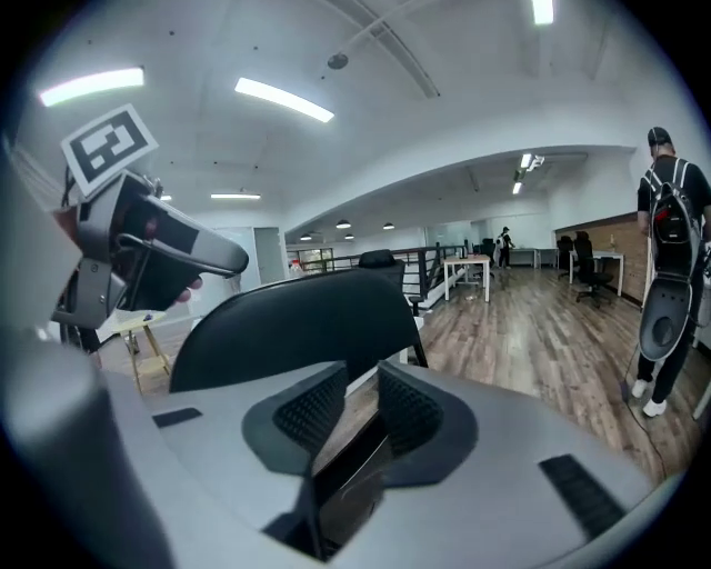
Can you tell how far the surface at <446, 343> is from the camera in feet? Roughly is fine. Use a full sentence. -> The camera sees the surface at <446, 343> at a depth of 5 ft.
Report the depth value at the surface at <410, 173>. Measure in feet. Roughly is fine. Use a full sentence. -> From the lens, the surface at <410, 173> is about 8 ft away.
Camera distance of the surface at <413, 145> in feet? Roughly is fine. Use a full sentence. -> The surface at <413, 145> sits 7 ft from the camera.
i need the depth for the surface at <481, 301>
Measure in feet. Roughly is fine. Use a full sentence. -> The camera sees the surface at <481, 301> at a depth of 8 ft.
Guess how far the surface at <440, 341> is from the lens. Measure in feet. Roughly is fine. Use a full sentence. -> The image puts the surface at <440, 341> at a depth of 5 ft.
Estimate the distance from the camera to the surface at <451, 151>. Measure in feet. Roughly is fine. Use a full sentence. -> The camera is separated from the surface at <451, 151> by 6 ft.
How much distance separates the camera from the surface at <497, 317> in feet? Roughly is fine. Use a full sentence. -> The camera is separated from the surface at <497, 317> by 6 ft.
